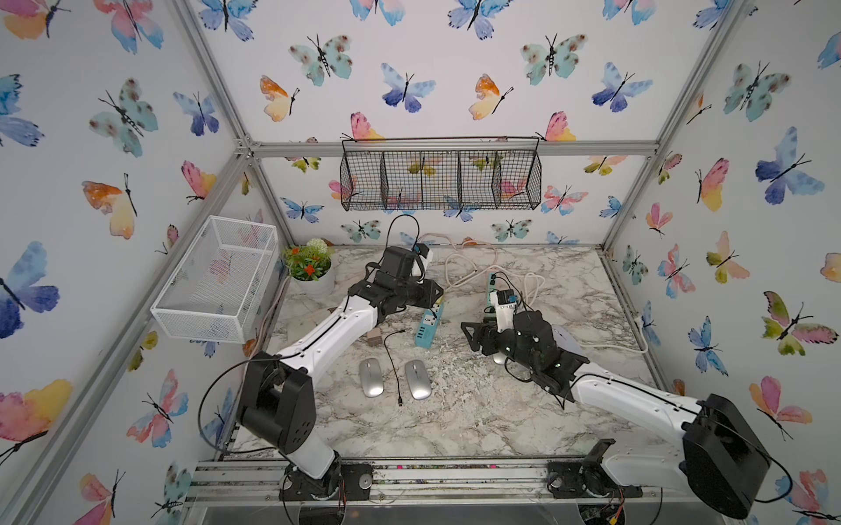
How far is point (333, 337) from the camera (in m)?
0.51
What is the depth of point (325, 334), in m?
0.51
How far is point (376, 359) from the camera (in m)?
0.95
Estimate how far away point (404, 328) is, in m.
1.01
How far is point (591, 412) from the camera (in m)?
0.86
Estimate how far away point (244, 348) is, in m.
0.98
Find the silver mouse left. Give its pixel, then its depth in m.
(370, 370), 0.909 m
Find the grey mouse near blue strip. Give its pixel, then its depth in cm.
(418, 381), 88.9 cm
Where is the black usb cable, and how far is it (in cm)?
(401, 402), 87.2 cm
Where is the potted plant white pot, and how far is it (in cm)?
(325, 283), 99.6 cm
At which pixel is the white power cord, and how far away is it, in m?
(447, 257), 1.202 m
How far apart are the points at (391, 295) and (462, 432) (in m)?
0.43
